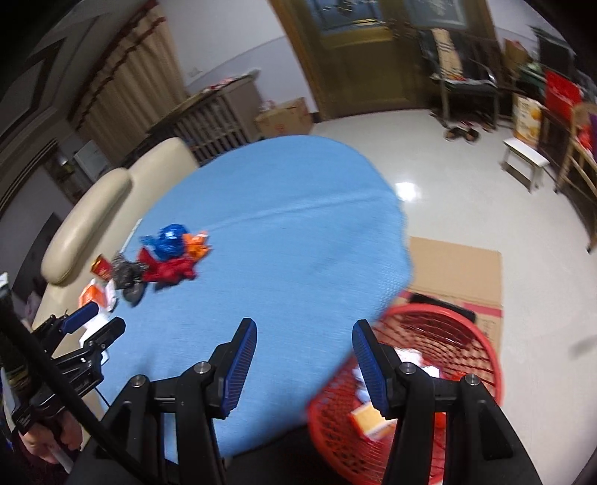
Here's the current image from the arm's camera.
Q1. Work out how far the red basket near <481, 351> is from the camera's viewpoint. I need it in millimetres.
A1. Close to 196 mm.

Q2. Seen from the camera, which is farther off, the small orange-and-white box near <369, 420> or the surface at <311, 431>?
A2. I'd go with the small orange-and-white box near <369, 420>.

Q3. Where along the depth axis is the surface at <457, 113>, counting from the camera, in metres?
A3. The depth is 1.495 m.

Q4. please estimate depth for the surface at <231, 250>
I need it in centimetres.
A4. Approximately 37.3 cm.

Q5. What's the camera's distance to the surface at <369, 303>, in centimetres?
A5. It's roughly 23.7 cm from the lens.

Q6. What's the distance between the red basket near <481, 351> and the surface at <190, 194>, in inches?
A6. That's roughly 30.1 in.

